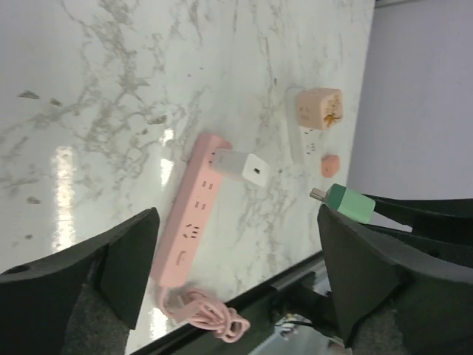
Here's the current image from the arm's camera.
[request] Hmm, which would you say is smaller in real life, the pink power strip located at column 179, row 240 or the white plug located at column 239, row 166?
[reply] white plug
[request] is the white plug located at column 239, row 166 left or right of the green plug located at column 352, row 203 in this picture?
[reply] left
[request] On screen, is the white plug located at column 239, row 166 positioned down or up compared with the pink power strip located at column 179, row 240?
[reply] up
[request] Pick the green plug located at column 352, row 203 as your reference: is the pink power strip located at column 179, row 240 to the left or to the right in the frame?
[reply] left
